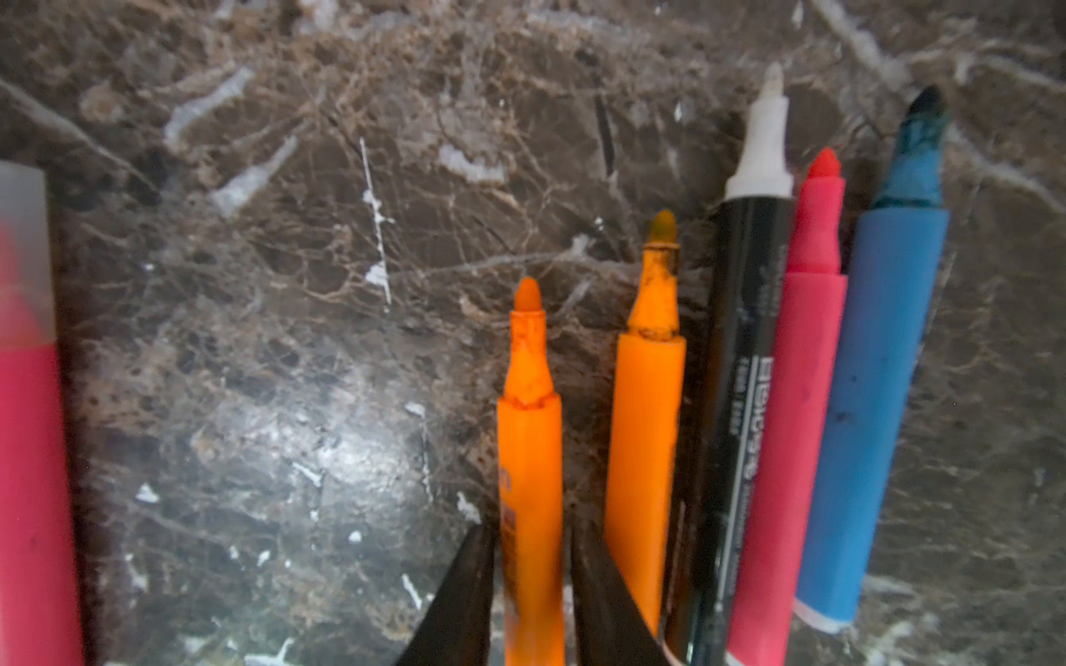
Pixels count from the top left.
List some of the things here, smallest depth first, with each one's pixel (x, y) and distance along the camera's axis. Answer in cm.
pink marker: [807, 332], 8.1 cm
blue marker: [898, 246], 8.2 cm

